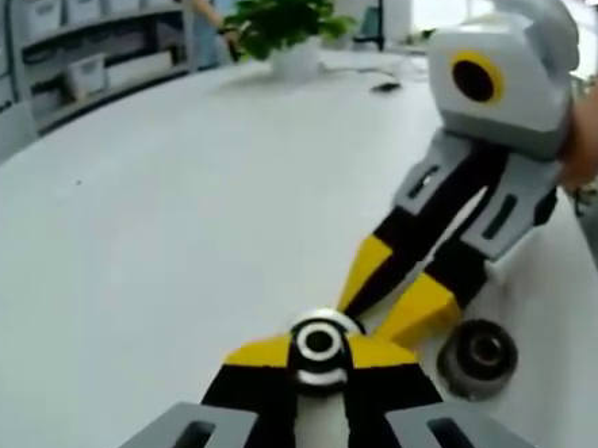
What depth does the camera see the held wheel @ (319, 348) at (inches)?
4.9 inches
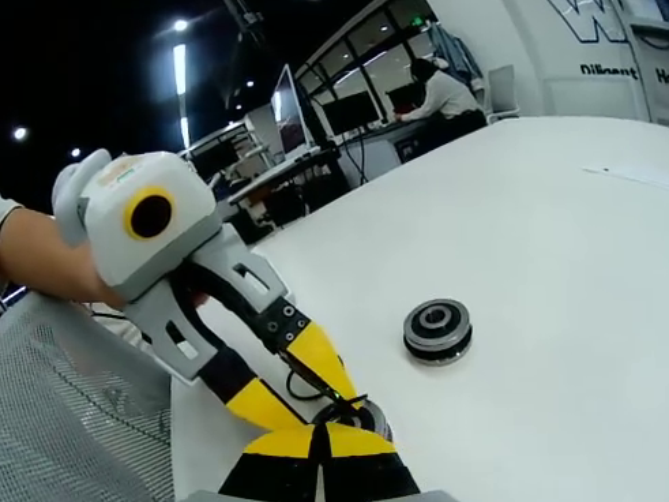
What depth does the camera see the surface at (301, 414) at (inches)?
6.2 inches
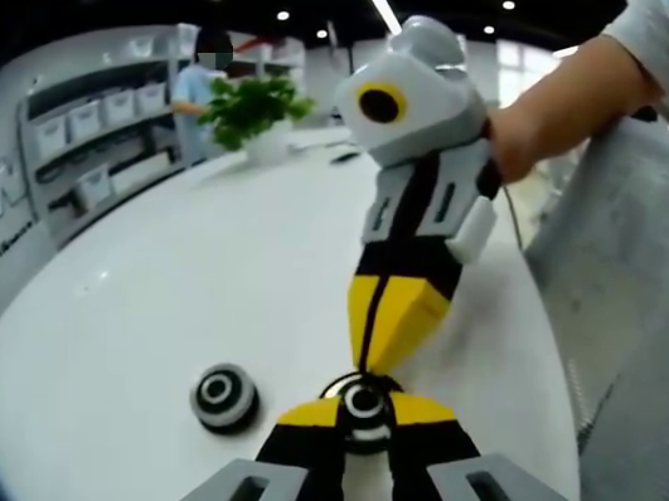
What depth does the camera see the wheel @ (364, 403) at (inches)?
4.5 inches
